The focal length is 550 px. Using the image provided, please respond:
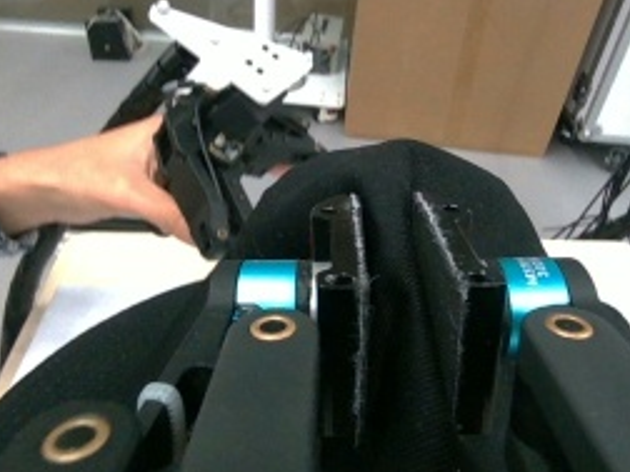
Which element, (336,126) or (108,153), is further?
(336,126)

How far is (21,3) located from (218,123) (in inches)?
101.87

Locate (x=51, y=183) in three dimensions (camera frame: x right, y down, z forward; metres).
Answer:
(-0.158, -0.032, 0.329)

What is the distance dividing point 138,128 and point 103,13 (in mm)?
2198

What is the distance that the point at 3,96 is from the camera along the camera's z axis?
2015 millimetres

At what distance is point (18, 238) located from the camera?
0.360m

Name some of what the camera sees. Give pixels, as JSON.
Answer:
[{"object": "crown", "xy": [401, 168]}]

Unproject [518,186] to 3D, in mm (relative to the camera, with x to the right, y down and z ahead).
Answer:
(684, -168, 1796)

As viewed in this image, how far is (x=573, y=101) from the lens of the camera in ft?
6.182

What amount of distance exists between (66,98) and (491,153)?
5.184 feet

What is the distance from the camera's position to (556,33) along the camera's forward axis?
164.8 centimetres

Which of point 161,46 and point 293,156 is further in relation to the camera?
point 161,46

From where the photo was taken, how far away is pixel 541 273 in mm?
82

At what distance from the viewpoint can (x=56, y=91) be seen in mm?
2060

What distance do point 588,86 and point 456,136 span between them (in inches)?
18.48

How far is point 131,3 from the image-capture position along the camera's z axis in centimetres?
232.4

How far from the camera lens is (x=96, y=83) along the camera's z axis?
2125 millimetres

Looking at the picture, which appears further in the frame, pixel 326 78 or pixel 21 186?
pixel 326 78
